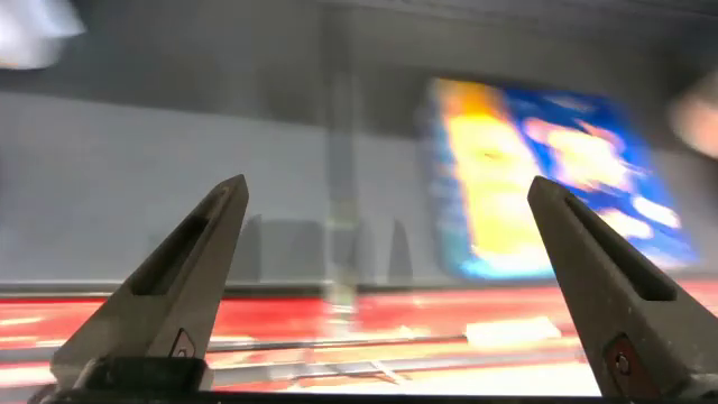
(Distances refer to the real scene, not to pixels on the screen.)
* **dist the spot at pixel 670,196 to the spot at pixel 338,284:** 0.338 m
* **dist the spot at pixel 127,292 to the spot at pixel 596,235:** 0.113 m
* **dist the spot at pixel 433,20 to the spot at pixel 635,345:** 0.397 m
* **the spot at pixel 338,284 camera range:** 0.259 m
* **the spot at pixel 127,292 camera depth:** 0.076 m
